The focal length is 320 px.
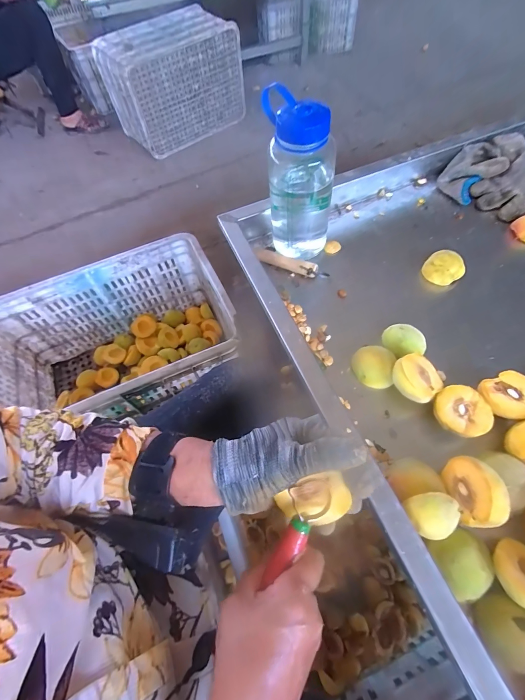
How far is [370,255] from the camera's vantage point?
53.6 centimetres

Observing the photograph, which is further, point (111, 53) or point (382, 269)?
point (111, 53)

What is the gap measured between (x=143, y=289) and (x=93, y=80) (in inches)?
52.09

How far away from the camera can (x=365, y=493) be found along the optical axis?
0.789 feet

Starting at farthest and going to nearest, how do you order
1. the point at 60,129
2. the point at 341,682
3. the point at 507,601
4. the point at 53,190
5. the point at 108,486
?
the point at 60,129 → the point at 53,190 → the point at 341,682 → the point at 507,601 → the point at 108,486

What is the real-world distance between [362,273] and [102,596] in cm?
50.8

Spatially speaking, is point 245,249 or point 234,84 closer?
point 245,249

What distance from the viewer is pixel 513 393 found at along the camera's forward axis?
37.6 centimetres

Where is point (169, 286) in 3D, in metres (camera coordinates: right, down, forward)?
(-0.260, -0.177, 0.888)

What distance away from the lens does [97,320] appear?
2.853ft

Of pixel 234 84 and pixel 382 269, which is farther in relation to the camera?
pixel 234 84

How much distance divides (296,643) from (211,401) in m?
0.236

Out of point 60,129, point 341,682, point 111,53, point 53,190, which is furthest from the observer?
point 60,129

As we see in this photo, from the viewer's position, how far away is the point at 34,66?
1407 millimetres

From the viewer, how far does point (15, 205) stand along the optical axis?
1.282 metres

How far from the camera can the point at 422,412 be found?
0.414 meters

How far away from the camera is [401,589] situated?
526 mm

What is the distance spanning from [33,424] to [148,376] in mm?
328

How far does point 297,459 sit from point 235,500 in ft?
0.197

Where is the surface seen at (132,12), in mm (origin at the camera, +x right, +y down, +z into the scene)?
(-502, -1301, 1227)

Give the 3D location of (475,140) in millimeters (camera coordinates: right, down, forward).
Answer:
(389, -384, 582)

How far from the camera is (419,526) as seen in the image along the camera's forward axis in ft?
1.018

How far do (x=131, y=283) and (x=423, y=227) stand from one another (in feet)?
2.205
